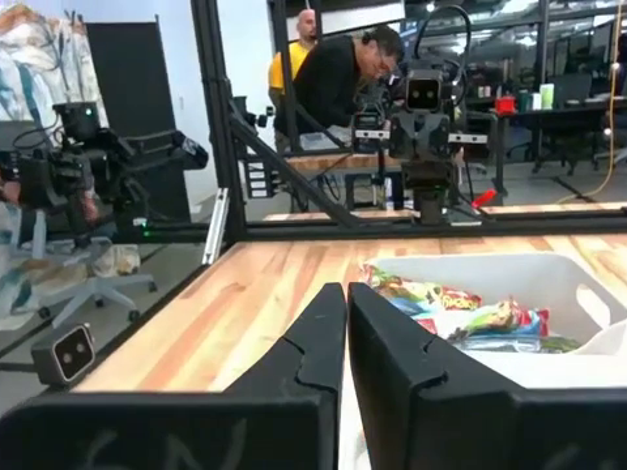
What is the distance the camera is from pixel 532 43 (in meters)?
4.031

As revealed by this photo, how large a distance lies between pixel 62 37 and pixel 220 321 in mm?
2864

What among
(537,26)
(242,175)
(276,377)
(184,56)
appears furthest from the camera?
(537,26)

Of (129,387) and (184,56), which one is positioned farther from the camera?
(184,56)

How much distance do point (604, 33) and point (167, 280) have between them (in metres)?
4.440

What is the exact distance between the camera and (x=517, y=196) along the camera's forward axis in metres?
3.913

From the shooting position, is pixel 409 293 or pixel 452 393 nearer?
pixel 452 393

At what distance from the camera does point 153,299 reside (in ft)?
8.321

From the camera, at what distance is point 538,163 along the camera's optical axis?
4772 mm

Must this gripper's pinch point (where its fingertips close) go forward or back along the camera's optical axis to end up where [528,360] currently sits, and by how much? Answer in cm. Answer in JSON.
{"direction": "forward", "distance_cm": 16.1}

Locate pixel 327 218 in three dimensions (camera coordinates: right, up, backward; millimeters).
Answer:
(27, 32, -829)

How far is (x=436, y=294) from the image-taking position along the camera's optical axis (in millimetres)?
408

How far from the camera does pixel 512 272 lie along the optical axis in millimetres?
415

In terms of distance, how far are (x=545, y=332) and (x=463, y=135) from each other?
0.875 feet

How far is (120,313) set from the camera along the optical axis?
7.808 feet

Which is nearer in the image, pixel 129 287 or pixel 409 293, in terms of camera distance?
pixel 409 293

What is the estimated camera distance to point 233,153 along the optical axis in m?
0.766

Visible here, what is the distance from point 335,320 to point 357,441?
9.54 inches

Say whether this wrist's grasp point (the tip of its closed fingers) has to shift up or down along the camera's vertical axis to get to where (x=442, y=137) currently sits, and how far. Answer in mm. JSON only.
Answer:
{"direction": "up", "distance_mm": 141}

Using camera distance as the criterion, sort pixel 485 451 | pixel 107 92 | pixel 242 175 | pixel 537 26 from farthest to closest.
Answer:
pixel 537 26
pixel 107 92
pixel 242 175
pixel 485 451

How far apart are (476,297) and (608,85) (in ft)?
15.565

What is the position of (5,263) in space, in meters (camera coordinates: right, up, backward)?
(-1.768, -0.161, -2.423)

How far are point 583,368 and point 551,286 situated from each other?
0.515ft

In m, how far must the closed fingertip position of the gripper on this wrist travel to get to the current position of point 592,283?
0.327

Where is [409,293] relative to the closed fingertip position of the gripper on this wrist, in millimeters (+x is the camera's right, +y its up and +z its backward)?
(79, -36, -288)

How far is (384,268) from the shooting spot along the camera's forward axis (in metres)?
0.429

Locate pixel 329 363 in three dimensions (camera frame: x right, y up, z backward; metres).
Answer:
(0.003, -0.020, -0.066)
